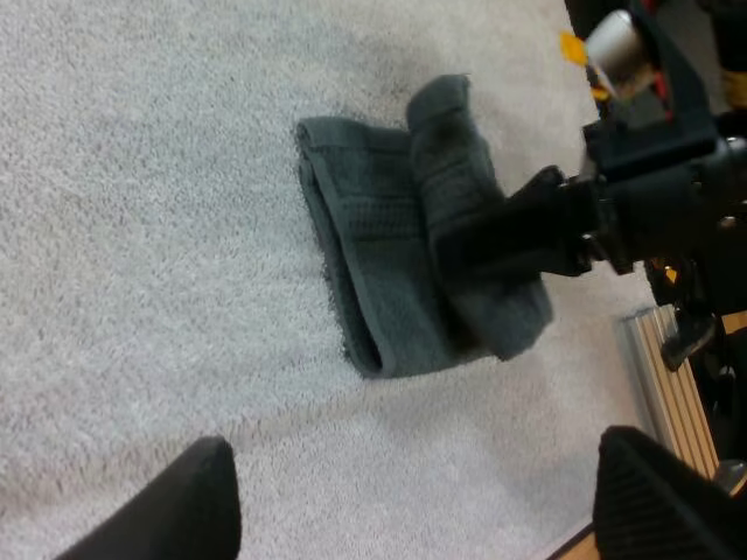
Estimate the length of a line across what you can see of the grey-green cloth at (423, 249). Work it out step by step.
Actual span ≈ 14.5 cm
Endpoints: (386, 129), (459, 362)
Span in pixels = √((459 − 386)² + (362 − 129)²) = 244 px
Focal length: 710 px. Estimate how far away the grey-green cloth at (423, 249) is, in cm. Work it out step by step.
Distance = focal length × actual span / span in pixels = 710 × 14.5 / 244 = 42.2 cm
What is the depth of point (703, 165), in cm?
28.0
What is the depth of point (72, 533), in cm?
25.3
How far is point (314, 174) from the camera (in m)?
0.376
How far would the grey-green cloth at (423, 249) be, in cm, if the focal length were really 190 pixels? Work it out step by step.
Distance = focal length × actual span / span in pixels = 190 × 14.5 / 244 = 11.3 cm
